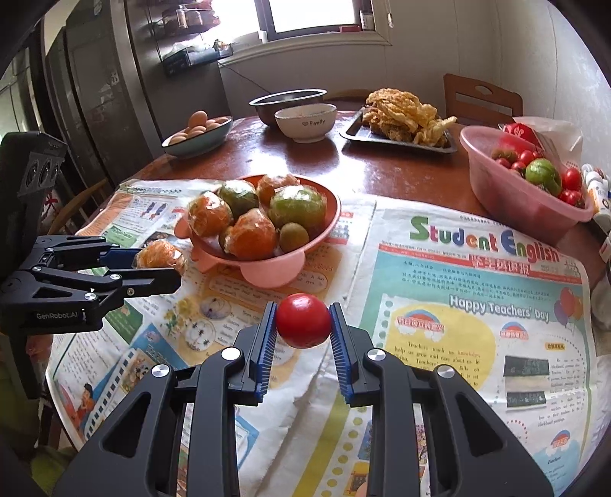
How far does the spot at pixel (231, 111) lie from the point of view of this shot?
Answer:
113.1 cm
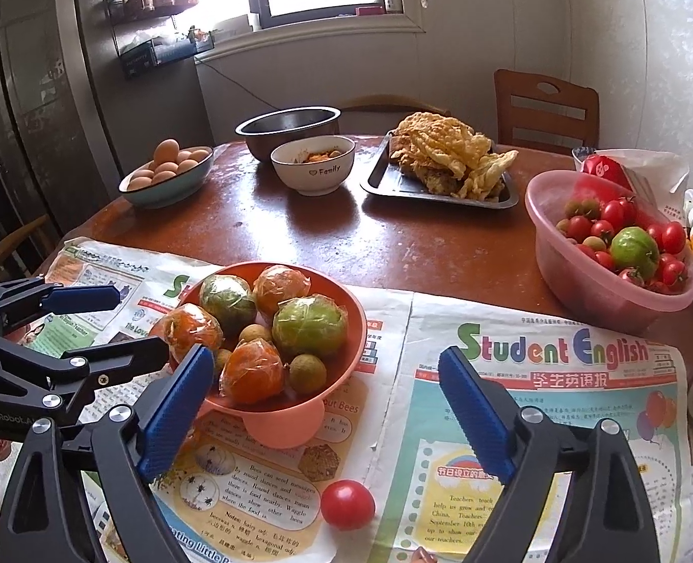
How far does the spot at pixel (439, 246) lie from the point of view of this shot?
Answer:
30.8 cm
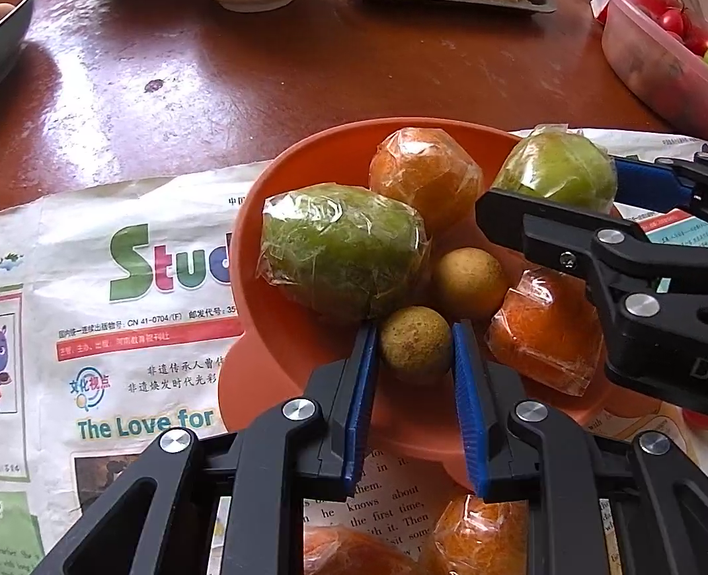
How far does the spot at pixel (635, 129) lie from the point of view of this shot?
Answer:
22.6 cm
